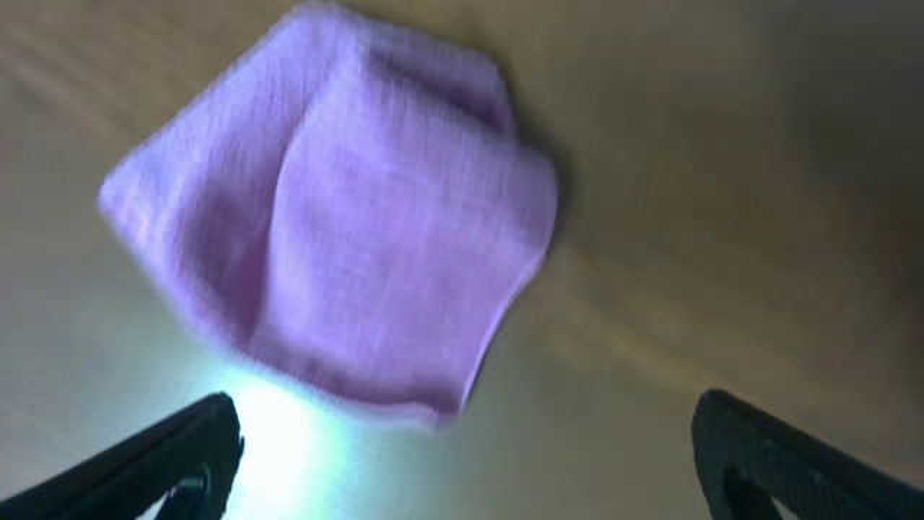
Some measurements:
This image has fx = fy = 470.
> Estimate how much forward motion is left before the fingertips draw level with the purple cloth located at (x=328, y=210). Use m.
0.150 meters
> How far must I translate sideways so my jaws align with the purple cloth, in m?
0.065 meters to the left
